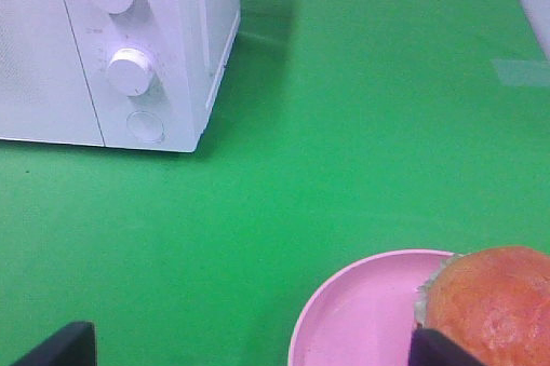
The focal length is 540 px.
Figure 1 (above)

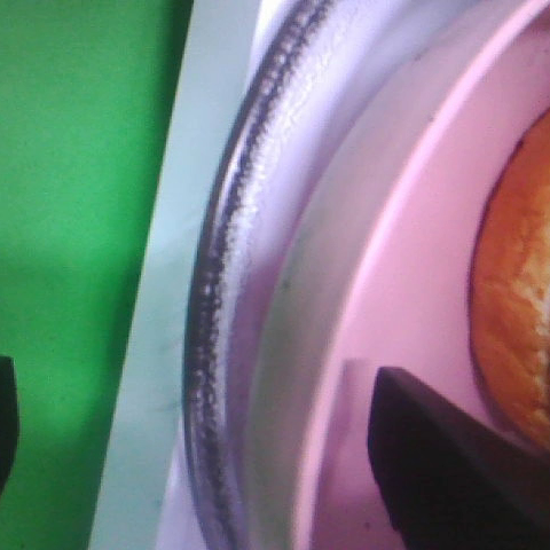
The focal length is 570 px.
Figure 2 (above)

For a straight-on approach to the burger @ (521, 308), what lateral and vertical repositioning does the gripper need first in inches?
Shift it 3.0 inches right and 0.4 inches up.
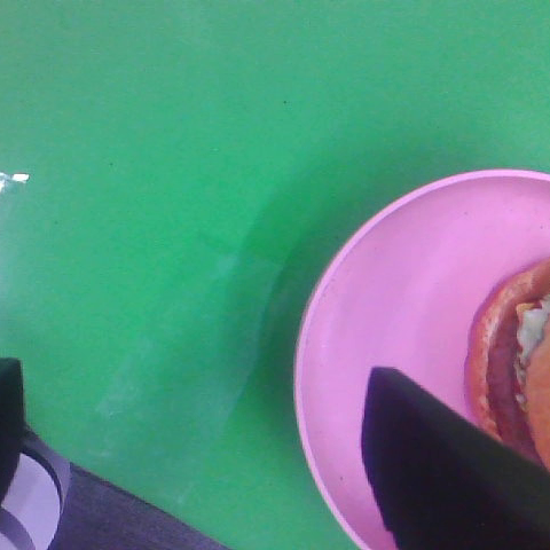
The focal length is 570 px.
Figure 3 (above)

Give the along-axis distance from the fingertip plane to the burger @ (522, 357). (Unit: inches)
Roughly 4.7 inches ahead of the tips.
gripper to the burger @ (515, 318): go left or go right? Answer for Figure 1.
Right, no doubt.
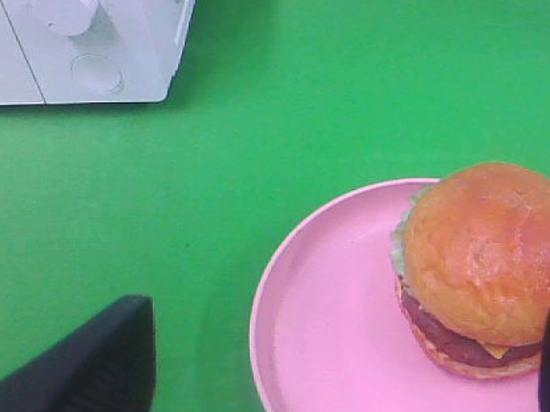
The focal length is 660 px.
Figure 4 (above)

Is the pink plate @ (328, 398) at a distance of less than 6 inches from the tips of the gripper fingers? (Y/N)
N
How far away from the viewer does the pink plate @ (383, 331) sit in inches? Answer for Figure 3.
11.1 inches or so.
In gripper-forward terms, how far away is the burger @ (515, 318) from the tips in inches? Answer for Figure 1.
Roughly 5.5 inches.
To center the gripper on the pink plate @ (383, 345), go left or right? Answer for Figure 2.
I'd say right.
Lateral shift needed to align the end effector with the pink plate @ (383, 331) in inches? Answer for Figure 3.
3.6 inches right, more or less.
